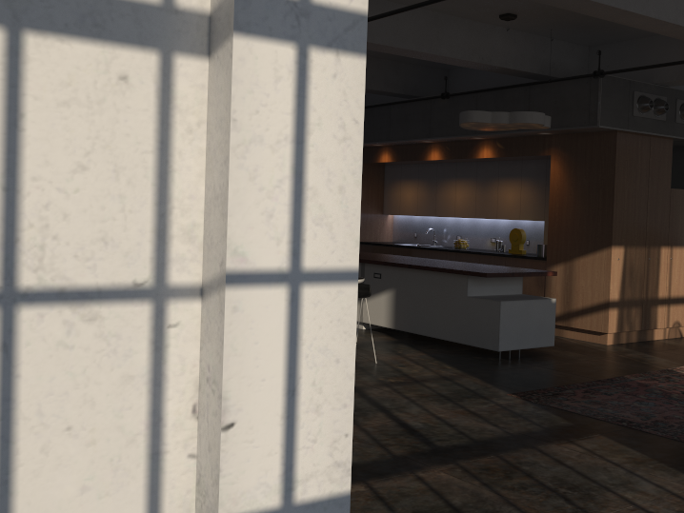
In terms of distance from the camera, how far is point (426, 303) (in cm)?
1017

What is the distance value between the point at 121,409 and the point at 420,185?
1252cm

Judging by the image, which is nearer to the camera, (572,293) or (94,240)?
(94,240)

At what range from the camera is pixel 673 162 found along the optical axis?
12166 mm

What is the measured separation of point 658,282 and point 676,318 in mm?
676

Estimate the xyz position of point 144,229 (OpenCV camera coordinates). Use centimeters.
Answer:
(-49, -7, 213)

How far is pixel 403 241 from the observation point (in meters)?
15.2

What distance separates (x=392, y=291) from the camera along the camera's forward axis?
10.7m

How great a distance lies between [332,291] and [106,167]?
67cm

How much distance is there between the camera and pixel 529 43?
1073 centimetres

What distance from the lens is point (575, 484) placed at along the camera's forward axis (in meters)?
4.99

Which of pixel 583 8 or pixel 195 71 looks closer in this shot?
pixel 195 71

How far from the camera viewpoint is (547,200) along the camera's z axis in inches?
474

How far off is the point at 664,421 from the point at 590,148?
195 inches

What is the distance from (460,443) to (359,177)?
12.9 feet

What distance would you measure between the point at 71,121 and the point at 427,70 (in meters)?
12.0

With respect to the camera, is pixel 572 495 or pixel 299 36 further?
pixel 572 495

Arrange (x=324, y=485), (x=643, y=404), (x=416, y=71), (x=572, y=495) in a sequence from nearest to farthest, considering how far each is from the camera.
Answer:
(x=324, y=485) → (x=572, y=495) → (x=643, y=404) → (x=416, y=71)

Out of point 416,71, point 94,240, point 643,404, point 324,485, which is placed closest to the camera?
point 94,240

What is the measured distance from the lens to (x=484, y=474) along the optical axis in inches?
203

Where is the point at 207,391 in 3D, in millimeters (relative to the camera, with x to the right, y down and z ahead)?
(-344, 347, 2198)

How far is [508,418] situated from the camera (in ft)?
21.6

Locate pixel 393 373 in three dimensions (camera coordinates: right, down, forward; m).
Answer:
(0.51, 1.15, 8.31)
